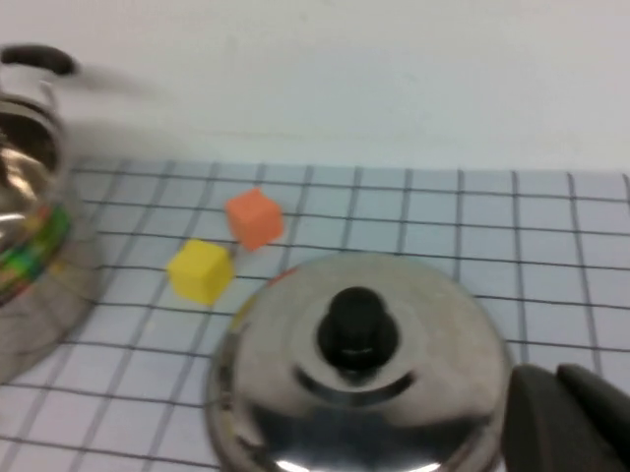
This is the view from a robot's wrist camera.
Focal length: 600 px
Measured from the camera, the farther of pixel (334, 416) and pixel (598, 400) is pixel (334, 416).
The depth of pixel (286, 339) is 399 millimetres.
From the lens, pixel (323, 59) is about 522 millimetres away.
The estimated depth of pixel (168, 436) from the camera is 407 millimetres.
